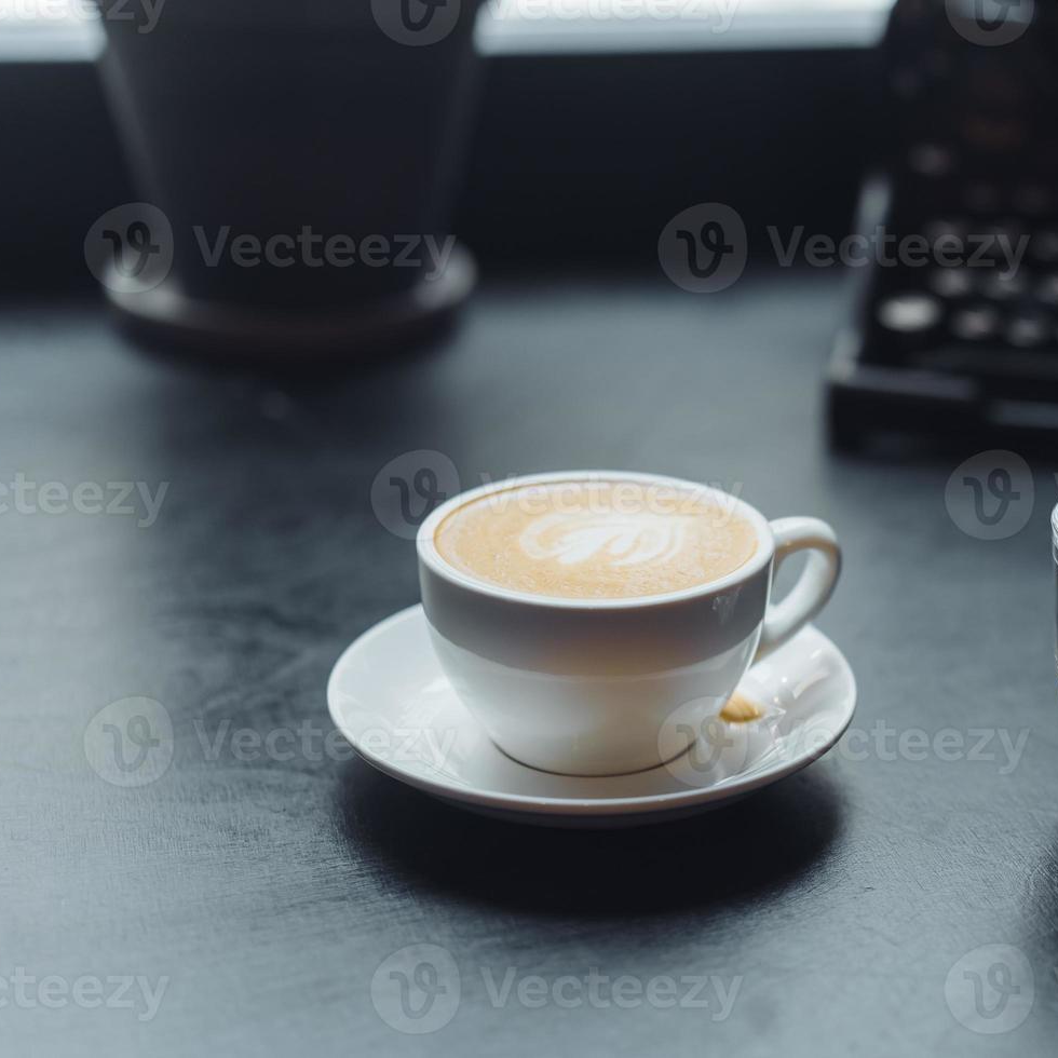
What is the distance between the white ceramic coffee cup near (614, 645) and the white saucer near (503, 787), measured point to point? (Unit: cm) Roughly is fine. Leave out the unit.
5
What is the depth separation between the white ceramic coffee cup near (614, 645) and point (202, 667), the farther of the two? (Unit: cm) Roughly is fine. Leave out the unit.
11
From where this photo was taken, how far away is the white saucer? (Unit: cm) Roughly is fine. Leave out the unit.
64
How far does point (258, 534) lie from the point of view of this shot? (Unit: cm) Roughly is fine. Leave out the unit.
84
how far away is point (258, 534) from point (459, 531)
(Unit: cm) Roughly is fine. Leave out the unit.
20
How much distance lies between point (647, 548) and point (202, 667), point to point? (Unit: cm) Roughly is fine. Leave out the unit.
16
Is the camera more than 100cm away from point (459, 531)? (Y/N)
N
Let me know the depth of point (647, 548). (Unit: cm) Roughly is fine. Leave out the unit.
66
